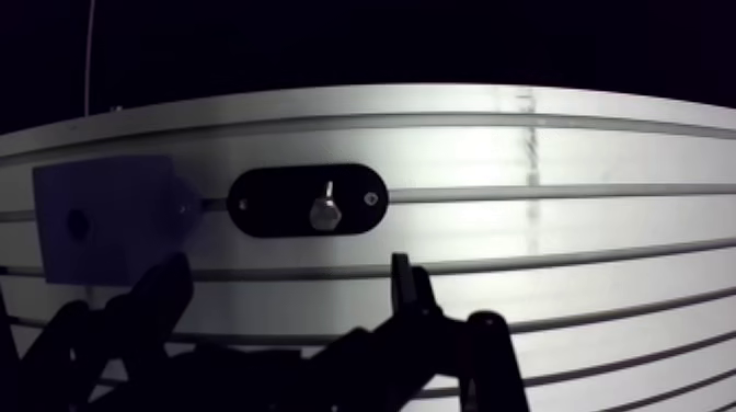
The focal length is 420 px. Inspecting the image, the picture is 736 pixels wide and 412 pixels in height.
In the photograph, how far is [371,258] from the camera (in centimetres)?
28.0

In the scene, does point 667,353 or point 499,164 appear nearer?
point 499,164

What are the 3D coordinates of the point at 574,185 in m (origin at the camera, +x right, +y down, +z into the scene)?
(0.152, -0.023, 0.276)

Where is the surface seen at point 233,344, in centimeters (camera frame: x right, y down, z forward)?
(-9.6, 9.5, 29.2)

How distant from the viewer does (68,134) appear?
0.879 feet

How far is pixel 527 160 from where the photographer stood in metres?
0.271

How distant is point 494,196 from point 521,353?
123 mm

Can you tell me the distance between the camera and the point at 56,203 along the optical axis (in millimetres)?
205

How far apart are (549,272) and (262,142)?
8.72 inches

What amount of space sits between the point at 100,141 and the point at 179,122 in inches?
2.88

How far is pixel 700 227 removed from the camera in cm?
27.8

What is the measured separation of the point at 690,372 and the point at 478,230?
11.20 inches

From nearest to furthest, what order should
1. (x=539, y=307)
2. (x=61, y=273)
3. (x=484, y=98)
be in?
(x=61, y=273) < (x=484, y=98) < (x=539, y=307)

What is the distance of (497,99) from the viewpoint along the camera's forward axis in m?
0.266

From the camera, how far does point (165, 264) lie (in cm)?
15.4

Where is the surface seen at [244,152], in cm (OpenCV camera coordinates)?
(-7.9, -4.3, 27.1)

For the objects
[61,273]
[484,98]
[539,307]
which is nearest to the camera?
[61,273]

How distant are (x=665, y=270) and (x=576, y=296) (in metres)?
0.093

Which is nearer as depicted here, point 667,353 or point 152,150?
point 152,150

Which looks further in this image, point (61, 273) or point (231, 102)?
point (231, 102)

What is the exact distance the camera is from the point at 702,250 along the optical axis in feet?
0.931

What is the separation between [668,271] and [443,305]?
0.203 meters

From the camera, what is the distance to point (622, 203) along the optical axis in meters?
0.276
